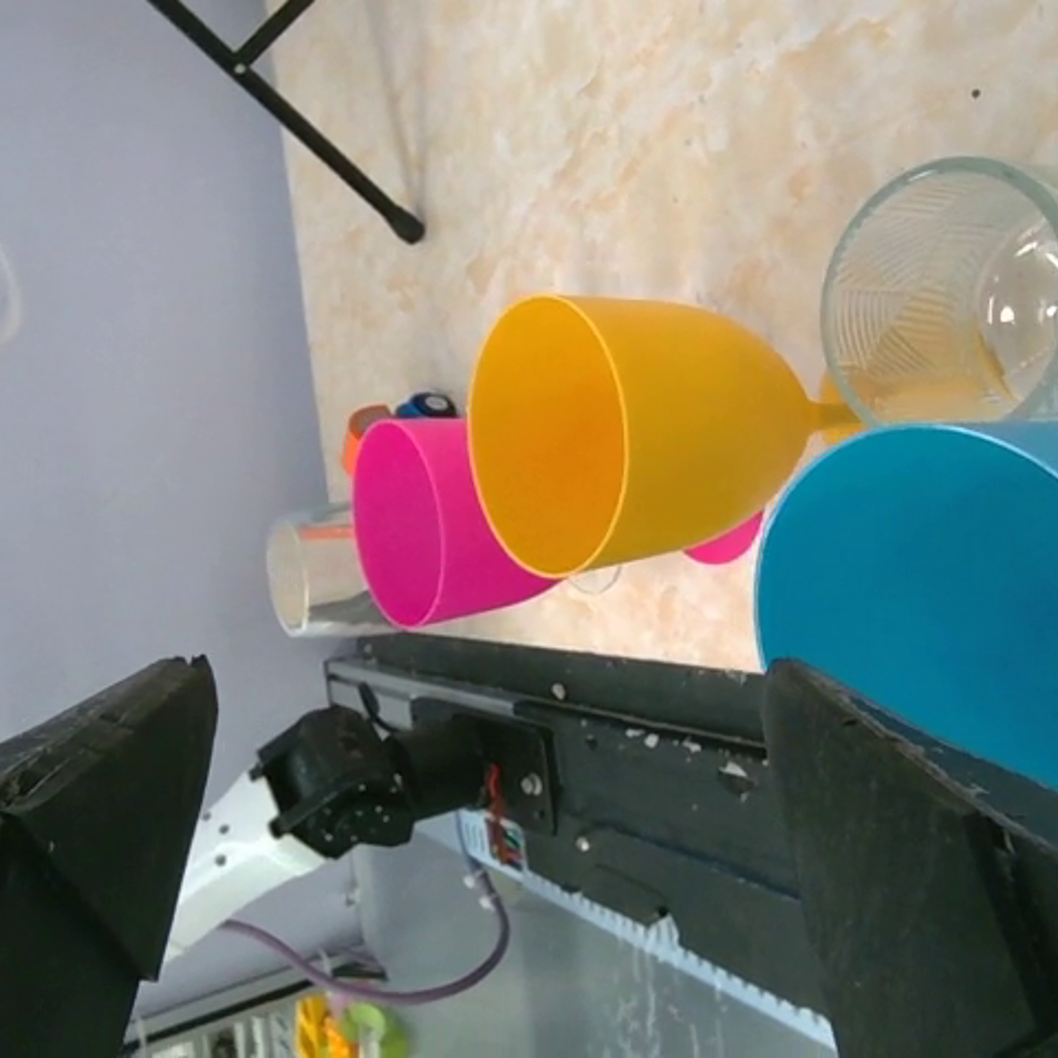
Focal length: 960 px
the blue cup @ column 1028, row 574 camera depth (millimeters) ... 235
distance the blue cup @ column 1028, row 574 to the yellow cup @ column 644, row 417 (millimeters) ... 103
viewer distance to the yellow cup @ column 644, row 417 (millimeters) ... 246
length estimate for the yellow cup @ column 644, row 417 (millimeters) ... 104
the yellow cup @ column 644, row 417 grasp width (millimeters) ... 71
